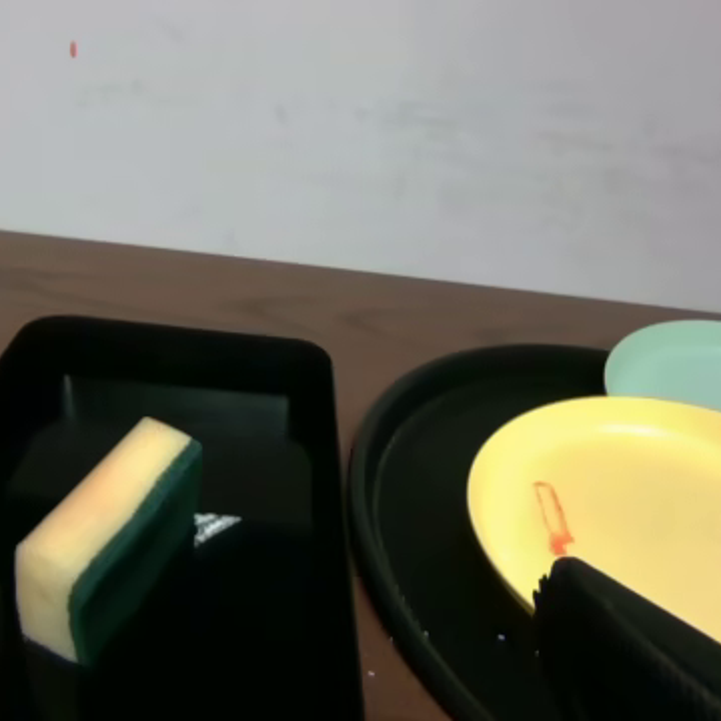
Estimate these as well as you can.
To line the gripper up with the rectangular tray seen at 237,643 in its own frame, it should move 1.4cm left and 15.3cm down.
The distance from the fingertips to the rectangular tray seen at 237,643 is 19.6cm.
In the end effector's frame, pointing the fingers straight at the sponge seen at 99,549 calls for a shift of 6.3cm left and 9.5cm down.
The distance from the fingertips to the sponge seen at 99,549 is 16.1cm.
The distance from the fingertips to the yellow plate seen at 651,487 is 32.9cm.
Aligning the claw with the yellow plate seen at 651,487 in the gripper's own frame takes 20.6cm right and 14.2cm down.
